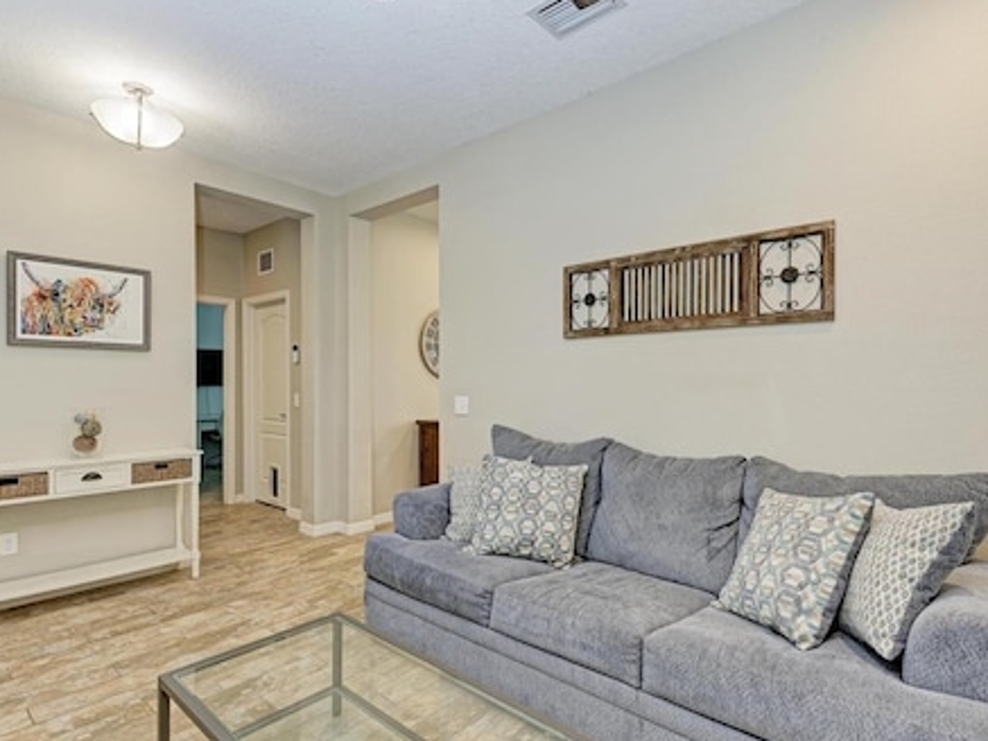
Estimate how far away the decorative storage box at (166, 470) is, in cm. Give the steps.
Opposite edges: (131, 474), (193, 467)
True size ≈ 36.9 cm
Size in pixels = √((193 − 131)² + (474 − 467)²) = 62 px
Focal length ≈ 590 px
Depth = focal length × true size ÷ size in pixels = 590 × 36.9 ÷ 62 = 351.1 cm
